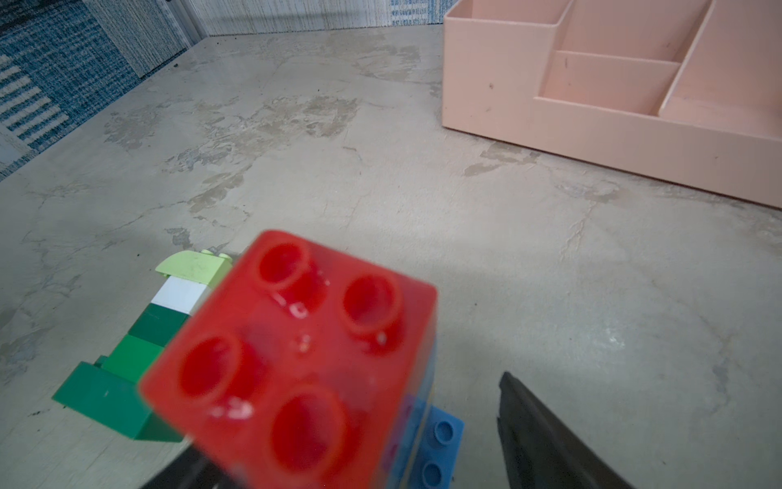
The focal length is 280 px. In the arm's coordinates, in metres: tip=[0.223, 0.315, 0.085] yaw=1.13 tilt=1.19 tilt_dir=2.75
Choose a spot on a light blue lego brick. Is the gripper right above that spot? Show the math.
Light blue lego brick: pixel (438, 449)
Spot straight below the gripper: (388, 398)
Error right in the image ≈ 0.017 m
Error up in the image ≈ -0.008 m
Image right, in the arm's axes = (cos(yaw), sin(yaw)) = (cos(1.13), sin(1.13)) = (0.427, 0.904)
Image up, in the arm's axes = (-sin(yaw), cos(yaw)) = (-0.904, 0.427)
Move = error right × image right + error up × image up = 0.017 × (0.427, 0.904) + (-0.008) × (-0.904, 0.427) = (0.014, 0.012) m
New position = tip + move = (0.223, 0.315) + (0.014, 0.012) = (0.237, 0.327) m
Distance to move = √(0.014² + 0.012²) = 0.018 m
Lined up (within 0.02 m)? 0.018 < 0.02, so yes
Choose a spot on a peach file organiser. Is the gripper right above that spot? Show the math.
Peach file organiser: pixel (642, 87)
Spot straight below the gripper: (388, 398)
Error right in the image ≈ 0.189 m
Error up in the image ≈ 0.191 m
Image right, in the arm's axes = (cos(yaw), sin(yaw)) = (cos(1.13), sin(1.13)) = (0.427, 0.904)
Image up, in the arm's axes = (-sin(yaw), cos(yaw)) = (-0.904, 0.427)
Move = error right × image right + error up × image up = 0.189 × (0.427, 0.904) + 0.191 × (-0.904, 0.427) = (-0.092, 0.252) m
New position = tip + move = (0.223, 0.315) + (-0.092, 0.252) = (0.131, 0.567) m
Distance to move = √((-0.092)² + 0.252²) = 0.268 m
Lined up (within 0.02 m)? 0.268 ≥ 0.02, so no
